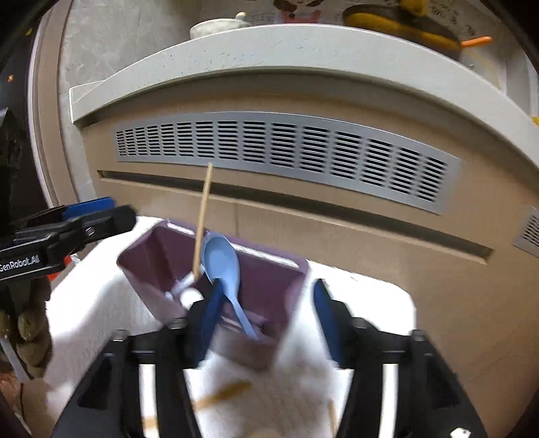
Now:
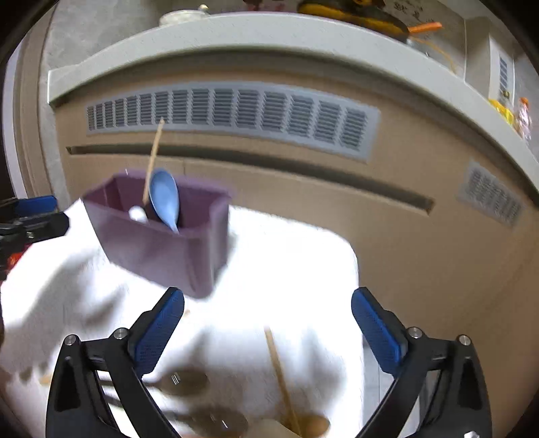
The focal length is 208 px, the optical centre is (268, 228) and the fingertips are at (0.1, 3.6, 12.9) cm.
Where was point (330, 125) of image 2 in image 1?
[409, 172]
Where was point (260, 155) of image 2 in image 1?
[328, 204]
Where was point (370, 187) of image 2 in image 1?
[438, 240]
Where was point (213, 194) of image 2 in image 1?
[284, 271]
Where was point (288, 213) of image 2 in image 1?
[352, 266]
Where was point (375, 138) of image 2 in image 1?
[452, 189]
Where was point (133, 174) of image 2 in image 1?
[178, 229]
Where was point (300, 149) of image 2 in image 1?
[374, 200]
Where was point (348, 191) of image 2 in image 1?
[417, 245]
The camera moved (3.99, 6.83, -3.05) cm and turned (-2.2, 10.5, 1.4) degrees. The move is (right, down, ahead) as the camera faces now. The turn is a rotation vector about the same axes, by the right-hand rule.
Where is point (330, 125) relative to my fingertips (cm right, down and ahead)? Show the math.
Same point in image 1: (409, 172)
Lens distortion: too large to triangulate
Depth: about 25.8 cm
Right of the camera: about 8.8 cm
Down from the camera: about -14.6 cm
From the fingertips = (right, down, depth) - fingertips = (8.8, -14.6, 25.8) - (0.1, 3.6, 12.9) = (8.7, -18.2, 12.9) cm
If I closed now, would that point be between the fingertips? no
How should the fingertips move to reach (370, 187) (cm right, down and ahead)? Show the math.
Same point in image 1: (438, 240)
Lens distortion: too large to triangulate
Depth: about 30.3 cm
Right of the camera: about 16.5 cm
Down from the camera: about -6.6 cm
From the fingertips = (right, down, depth) - fingertips = (16.5, -6.6, 30.3) - (0.1, 3.6, 12.9) = (16.4, -10.2, 17.4) cm
If I closed now, would that point be between the fingertips? no
